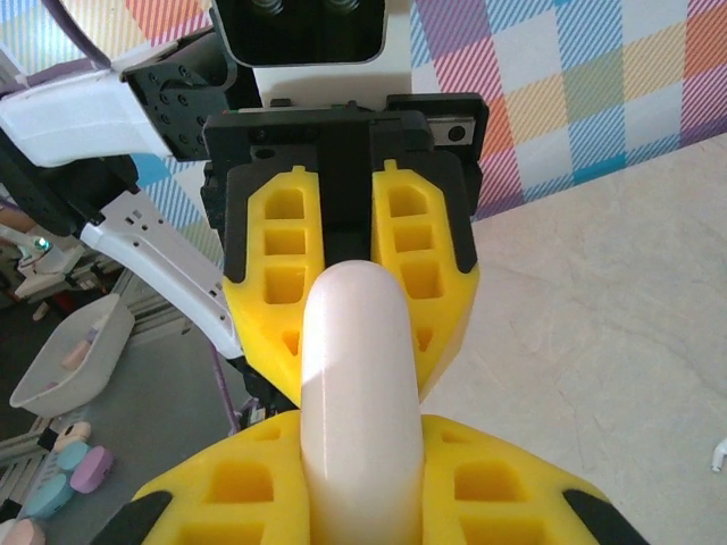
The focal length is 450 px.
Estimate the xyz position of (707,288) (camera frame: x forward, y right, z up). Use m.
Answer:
(0.483, 0.382, -0.016)

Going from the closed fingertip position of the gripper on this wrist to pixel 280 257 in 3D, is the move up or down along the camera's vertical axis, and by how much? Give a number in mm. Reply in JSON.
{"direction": "up", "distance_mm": 39}

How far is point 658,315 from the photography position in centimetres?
48.3

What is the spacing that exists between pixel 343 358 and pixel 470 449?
0.086 feet

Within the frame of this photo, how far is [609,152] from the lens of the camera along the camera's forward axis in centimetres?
73.6

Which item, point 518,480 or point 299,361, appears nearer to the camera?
point 518,480

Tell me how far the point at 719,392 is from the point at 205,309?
1.610 feet

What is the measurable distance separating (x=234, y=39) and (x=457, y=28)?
58.9 cm

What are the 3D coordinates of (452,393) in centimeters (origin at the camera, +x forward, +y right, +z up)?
(51.0, 10.8, -13.7)

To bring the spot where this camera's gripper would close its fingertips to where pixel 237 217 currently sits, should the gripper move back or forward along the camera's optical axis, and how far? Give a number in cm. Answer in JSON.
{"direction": "forward", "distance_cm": 2.6}

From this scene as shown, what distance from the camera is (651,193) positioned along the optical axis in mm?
625

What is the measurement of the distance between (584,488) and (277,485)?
4.4 cm

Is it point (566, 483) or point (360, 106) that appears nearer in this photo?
point (566, 483)

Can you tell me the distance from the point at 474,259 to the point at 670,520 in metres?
0.377

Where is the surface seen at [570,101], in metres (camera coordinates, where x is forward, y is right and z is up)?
(0.680, 0.326, 0.265)

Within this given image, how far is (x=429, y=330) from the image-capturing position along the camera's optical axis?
4.24 inches

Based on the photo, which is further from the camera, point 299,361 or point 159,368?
point 159,368

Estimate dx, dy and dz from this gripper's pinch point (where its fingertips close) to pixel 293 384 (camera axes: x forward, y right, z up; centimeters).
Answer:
(1.0, -1.6, 1.0)

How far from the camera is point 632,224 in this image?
59.5 cm

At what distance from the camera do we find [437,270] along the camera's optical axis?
115 millimetres

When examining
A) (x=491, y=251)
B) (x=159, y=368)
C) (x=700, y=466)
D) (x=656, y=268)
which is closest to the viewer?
(x=700, y=466)

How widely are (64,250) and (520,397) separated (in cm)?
128.6

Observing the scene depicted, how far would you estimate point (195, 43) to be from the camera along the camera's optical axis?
9.57 inches

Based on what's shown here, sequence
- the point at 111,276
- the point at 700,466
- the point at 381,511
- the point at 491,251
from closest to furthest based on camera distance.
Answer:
1. the point at 381,511
2. the point at 700,466
3. the point at 491,251
4. the point at 111,276

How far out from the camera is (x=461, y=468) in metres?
0.069

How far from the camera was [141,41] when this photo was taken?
59.2 cm

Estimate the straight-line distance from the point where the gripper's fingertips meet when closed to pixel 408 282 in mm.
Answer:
42
